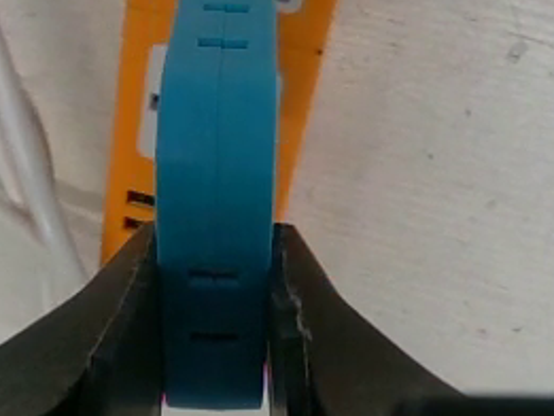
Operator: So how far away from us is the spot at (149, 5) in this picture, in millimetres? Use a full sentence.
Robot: Relative to the camera, the spot at (149, 5) sits at a depth of 194 millimetres.
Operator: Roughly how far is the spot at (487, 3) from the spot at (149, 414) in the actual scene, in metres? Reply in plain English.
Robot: Straight-line distance, the spot at (487, 3) to the spot at (149, 414): 0.152 metres.
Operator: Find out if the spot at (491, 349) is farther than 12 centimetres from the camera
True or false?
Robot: true
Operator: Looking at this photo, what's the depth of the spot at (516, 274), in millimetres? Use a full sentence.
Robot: From the lens, the spot at (516, 274) is about 261 millimetres away.
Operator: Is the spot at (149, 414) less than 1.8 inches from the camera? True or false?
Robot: false
